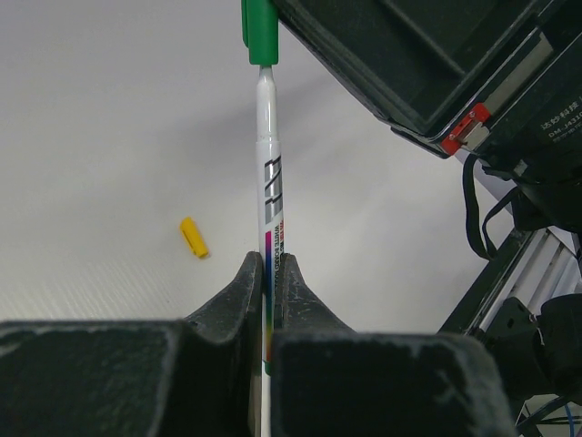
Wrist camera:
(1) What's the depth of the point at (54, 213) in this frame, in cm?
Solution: 31.4cm
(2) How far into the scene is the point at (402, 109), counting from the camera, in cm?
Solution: 12.8cm
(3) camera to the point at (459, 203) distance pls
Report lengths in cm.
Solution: 53.9cm
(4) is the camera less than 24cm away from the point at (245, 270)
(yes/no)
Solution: Yes
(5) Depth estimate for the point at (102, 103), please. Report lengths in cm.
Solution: 38.7cm
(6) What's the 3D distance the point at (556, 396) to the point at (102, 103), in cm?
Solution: 58.7cm
